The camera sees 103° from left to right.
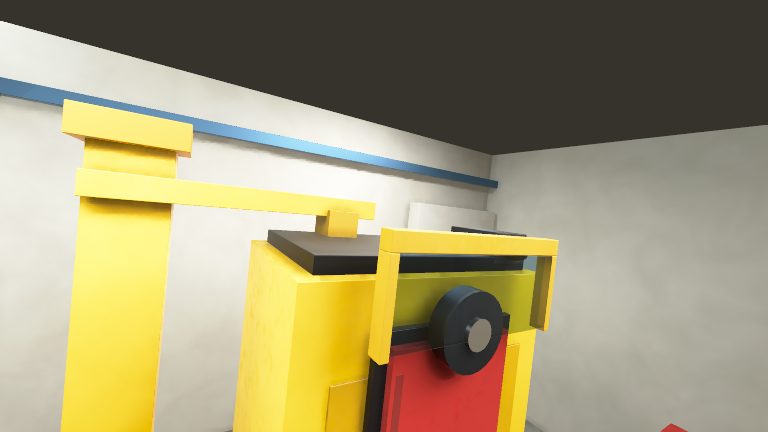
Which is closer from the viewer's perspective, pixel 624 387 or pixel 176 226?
pixel 176 226

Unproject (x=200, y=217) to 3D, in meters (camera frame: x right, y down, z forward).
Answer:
(-1.233, 0.010, 2.073)

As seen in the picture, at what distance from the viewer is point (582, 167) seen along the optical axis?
106.07 inches

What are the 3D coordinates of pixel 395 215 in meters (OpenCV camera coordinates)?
(0.108, -0.005, 2.894)

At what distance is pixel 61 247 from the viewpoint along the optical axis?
68.21 inches

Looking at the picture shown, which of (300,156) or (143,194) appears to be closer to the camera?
(143,194)

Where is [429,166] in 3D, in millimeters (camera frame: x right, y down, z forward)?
(452, -491, 3061)

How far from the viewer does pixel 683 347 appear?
2065 mm

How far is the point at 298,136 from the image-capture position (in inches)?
93.33

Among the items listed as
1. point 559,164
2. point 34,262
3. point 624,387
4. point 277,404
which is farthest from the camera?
point 559,164

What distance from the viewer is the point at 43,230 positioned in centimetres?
169.0

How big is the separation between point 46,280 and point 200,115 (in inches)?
49.53

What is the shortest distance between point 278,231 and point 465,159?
274.0cm

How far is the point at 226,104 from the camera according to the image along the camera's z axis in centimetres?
210.2

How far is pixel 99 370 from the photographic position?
0.730 meters

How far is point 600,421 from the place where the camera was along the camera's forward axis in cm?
243.4

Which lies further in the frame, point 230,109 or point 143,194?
point 230,109

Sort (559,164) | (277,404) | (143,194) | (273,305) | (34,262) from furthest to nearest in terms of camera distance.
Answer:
(559,164) > (34,262) > (143,194) > (273,305) > (277,404)

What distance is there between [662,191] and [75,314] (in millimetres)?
3130

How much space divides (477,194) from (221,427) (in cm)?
309.4

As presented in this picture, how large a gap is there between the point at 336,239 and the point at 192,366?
1.956 m

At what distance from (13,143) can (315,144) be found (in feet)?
5.232

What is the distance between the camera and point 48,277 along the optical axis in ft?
5.625
